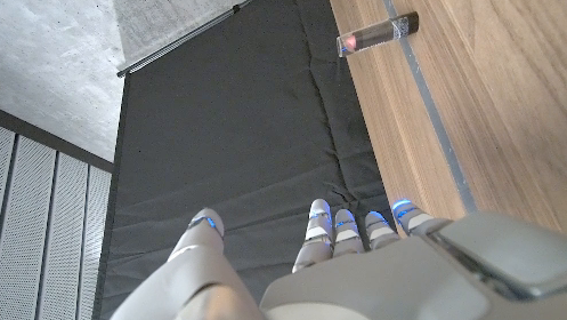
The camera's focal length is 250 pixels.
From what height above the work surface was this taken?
4.8 inches
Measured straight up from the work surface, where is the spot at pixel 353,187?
1.7 inches
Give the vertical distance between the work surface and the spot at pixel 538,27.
0.0 inches
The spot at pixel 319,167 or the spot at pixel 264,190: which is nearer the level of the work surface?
the spot at pixel 319,167
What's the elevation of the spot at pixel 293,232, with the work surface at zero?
8.1 inches
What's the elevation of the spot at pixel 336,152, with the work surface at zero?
2.5 inches
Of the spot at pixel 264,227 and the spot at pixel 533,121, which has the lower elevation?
the spot at pixel 533,121
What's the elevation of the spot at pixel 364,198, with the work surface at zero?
1.0 inches
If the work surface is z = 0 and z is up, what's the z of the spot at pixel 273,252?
10.5 inches
